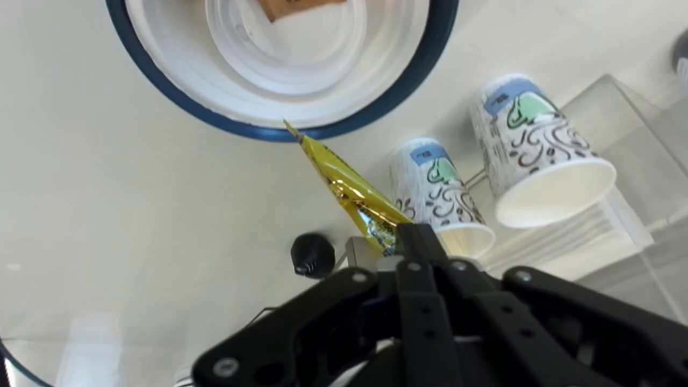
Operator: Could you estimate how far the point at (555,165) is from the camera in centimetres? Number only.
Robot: 27.7
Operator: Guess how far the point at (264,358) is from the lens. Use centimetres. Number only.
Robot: 8.6
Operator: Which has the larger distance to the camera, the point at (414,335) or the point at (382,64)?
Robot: point at (382,64)
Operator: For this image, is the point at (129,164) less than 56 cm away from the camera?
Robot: Yes.
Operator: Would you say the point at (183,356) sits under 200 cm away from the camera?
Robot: Yes.
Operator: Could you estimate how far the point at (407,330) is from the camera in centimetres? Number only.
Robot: 8.9
